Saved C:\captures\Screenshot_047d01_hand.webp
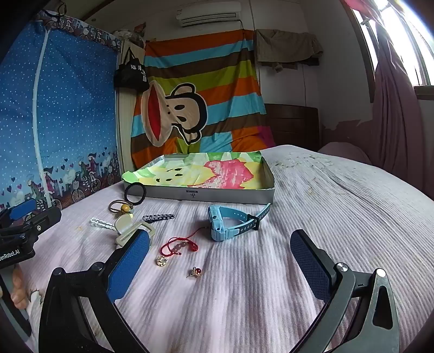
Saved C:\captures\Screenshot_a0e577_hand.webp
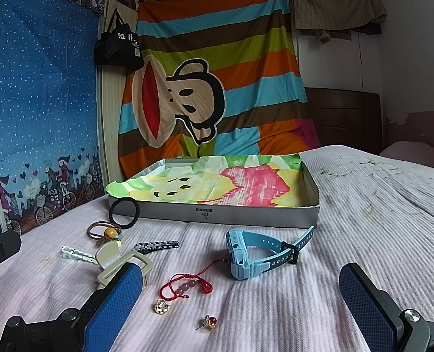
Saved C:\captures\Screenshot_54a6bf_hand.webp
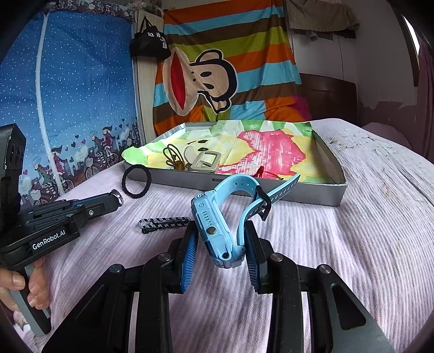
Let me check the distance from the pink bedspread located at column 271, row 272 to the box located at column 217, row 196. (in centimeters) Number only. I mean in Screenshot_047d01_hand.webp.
18.9

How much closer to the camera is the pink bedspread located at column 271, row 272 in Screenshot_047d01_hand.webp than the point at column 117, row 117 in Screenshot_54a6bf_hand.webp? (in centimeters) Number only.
70.4

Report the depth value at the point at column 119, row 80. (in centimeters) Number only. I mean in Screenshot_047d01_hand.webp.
98.8

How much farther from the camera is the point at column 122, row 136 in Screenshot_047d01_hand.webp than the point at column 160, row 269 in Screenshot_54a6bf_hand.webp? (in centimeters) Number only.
121.4

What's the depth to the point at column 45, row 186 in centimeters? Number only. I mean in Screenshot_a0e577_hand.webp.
82.4

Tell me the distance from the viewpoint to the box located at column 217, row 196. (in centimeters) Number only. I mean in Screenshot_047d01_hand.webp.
32.7

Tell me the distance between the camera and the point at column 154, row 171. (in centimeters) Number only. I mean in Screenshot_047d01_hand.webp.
49.2

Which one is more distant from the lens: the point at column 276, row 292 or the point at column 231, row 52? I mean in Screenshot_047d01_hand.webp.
point at column 231, row 52

